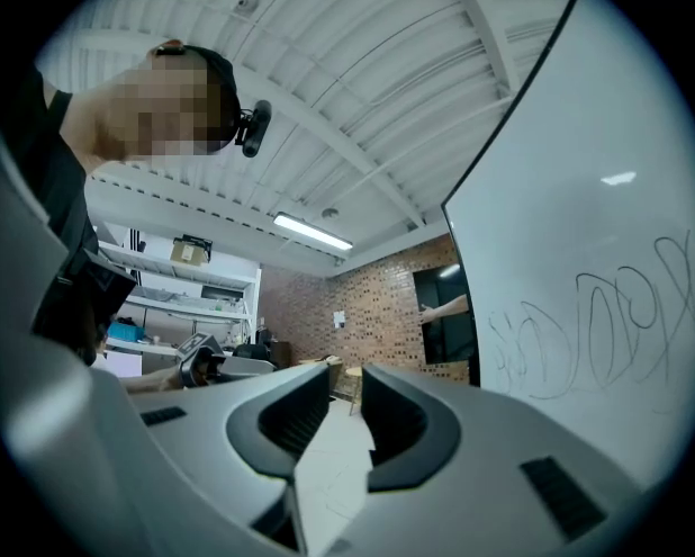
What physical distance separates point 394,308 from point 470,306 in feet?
6.795

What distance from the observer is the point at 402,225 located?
2.686 m

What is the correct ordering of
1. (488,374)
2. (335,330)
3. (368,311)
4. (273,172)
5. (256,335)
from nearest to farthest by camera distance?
(488,374), (273,172), (368,311), (335,330), (256,335)

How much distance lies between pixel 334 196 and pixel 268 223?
1.067 meters

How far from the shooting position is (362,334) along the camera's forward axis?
9.197 feet

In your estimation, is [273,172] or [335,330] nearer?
[273,172]

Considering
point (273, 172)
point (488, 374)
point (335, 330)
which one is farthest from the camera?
point (335, 330)

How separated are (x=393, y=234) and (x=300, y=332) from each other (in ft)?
10.382

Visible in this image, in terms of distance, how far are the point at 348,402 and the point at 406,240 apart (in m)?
2.862

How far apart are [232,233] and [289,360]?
348.0cm

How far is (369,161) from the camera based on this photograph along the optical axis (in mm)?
1463

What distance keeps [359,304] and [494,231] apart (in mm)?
2691

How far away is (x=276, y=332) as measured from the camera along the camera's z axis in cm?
513.3

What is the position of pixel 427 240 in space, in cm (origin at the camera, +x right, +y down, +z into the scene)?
(115.4, -54.9, 228.2)

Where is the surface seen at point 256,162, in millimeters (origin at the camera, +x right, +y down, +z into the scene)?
(-925, -1185, 1422)

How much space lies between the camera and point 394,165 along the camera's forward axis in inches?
63.83

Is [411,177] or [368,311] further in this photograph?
[368,311]

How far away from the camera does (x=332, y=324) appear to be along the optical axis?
3.376 meters

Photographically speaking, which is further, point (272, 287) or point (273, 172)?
point (272, 287)

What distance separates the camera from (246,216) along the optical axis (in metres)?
2.102

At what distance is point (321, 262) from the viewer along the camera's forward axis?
3.463 metres

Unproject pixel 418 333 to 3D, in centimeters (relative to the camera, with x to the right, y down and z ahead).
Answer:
(95.8, 74.1, 213.1)

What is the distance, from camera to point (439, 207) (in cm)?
224.3
